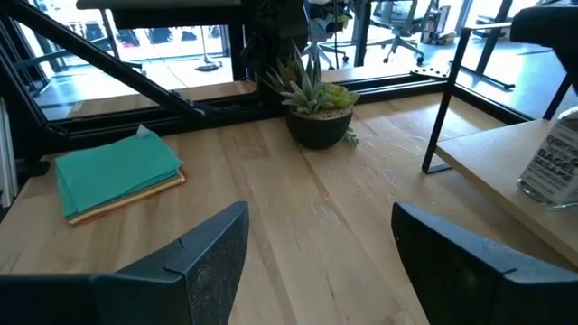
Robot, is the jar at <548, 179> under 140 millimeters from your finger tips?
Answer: no
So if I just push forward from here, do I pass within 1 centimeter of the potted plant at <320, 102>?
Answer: no
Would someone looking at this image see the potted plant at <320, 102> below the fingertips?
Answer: no
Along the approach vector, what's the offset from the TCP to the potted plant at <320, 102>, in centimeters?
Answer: 29.7
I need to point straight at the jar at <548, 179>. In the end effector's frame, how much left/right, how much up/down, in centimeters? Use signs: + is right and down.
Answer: 23.5, 5.7
